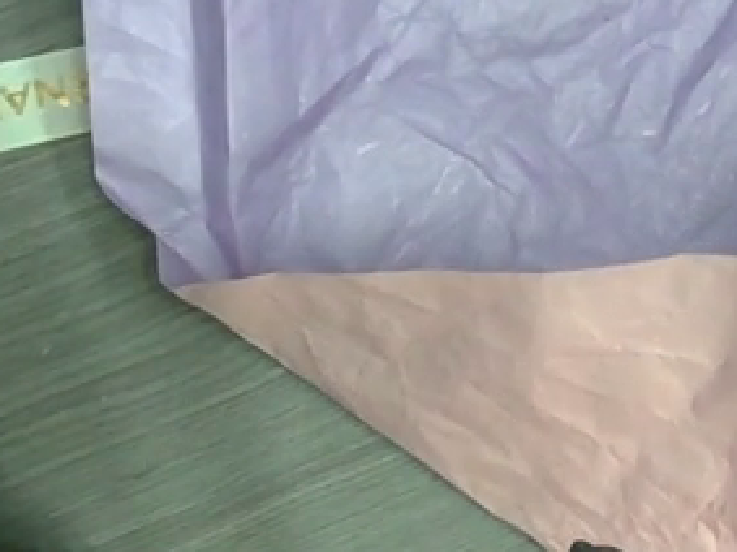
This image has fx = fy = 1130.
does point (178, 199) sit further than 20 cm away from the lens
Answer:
yes
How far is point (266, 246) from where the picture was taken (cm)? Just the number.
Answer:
32.3
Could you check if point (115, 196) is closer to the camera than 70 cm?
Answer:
yes
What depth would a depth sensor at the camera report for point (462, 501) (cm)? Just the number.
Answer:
34.1
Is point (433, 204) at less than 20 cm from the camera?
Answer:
no
